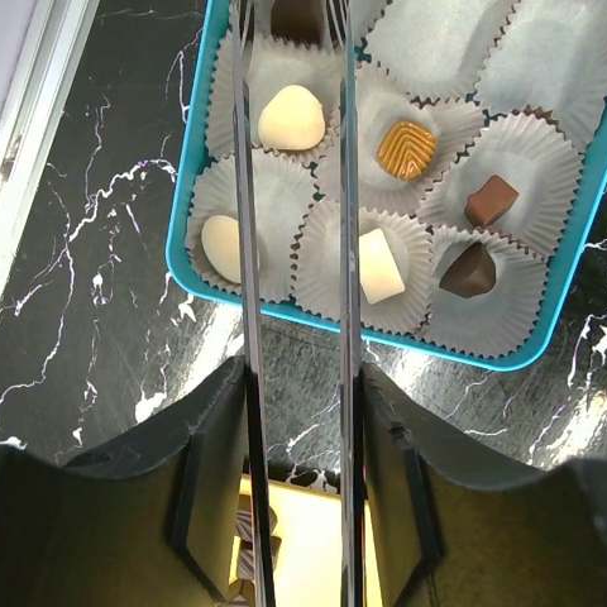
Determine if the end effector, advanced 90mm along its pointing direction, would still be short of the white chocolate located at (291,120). Yes
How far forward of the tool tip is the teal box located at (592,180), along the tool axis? 103mm
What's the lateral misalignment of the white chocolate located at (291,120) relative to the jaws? Left: 9mm
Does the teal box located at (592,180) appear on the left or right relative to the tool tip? Right
